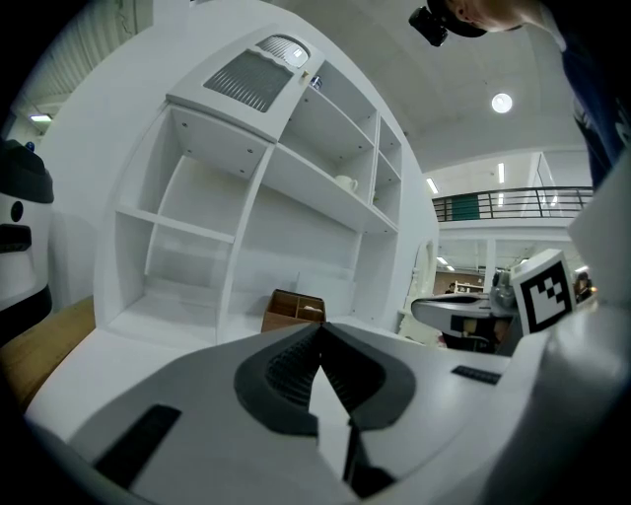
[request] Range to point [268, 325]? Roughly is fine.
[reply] 41 centimeters
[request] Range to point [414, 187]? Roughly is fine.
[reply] 143 centimeters
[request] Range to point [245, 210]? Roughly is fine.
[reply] 29 centimeters
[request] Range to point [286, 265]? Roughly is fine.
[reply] 66 centimeters
